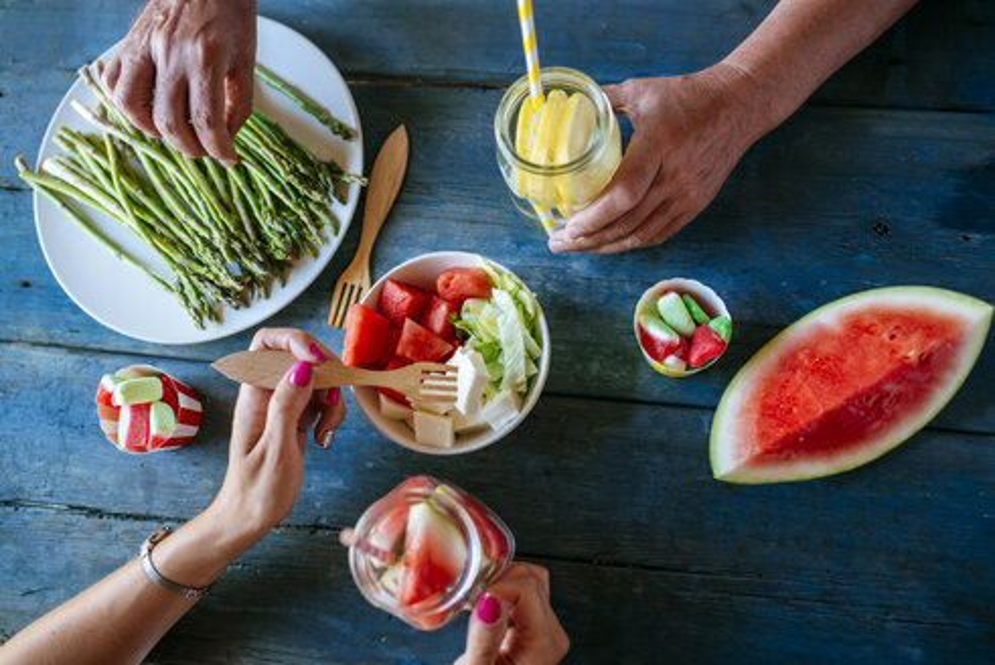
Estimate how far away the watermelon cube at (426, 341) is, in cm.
66.2
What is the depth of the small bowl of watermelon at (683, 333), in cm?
68.1
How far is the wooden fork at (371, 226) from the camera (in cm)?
73.3
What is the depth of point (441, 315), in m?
0.675
